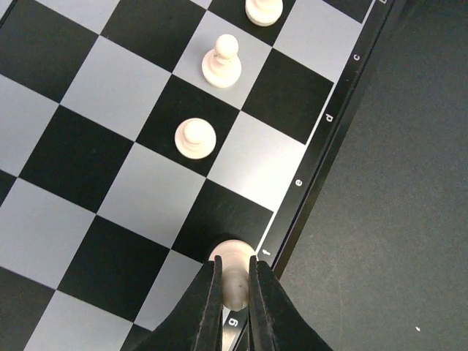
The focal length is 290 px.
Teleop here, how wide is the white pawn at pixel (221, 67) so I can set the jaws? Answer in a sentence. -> The white pawn at pixel (221, 67) measures 1.5 centimetres across.
